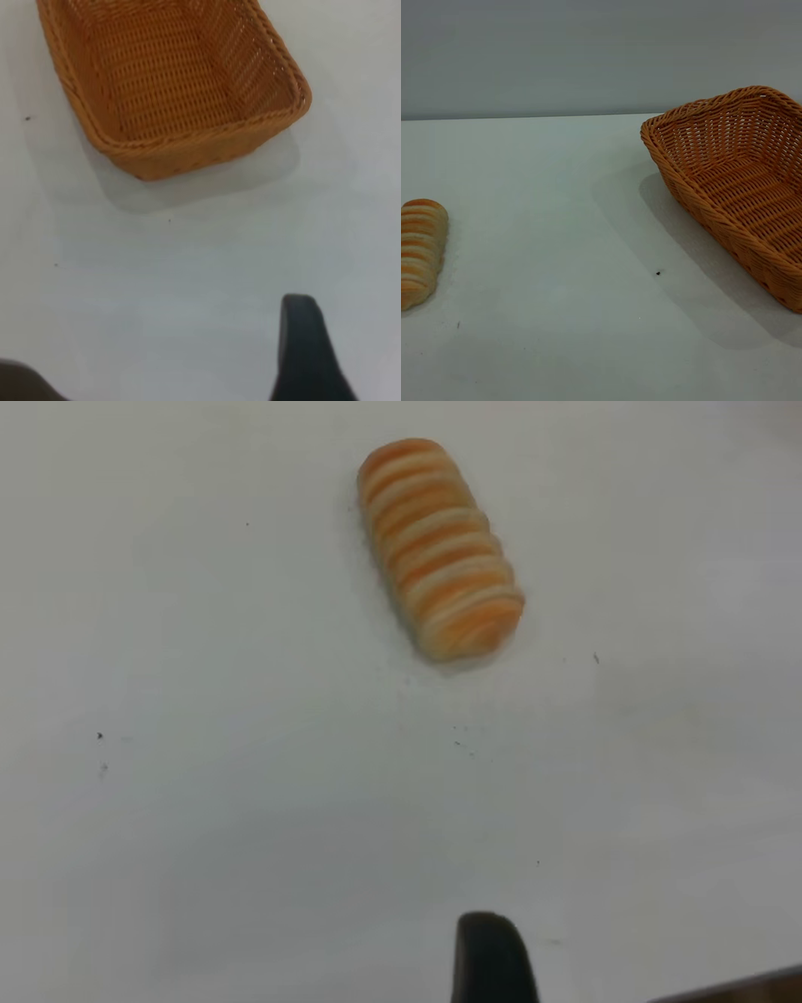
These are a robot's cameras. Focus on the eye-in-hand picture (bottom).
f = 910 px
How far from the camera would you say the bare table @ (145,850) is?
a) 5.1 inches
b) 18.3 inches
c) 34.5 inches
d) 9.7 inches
b
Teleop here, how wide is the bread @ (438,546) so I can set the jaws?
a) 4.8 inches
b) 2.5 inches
b
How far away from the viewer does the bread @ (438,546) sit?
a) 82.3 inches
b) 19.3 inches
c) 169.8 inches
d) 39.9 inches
b
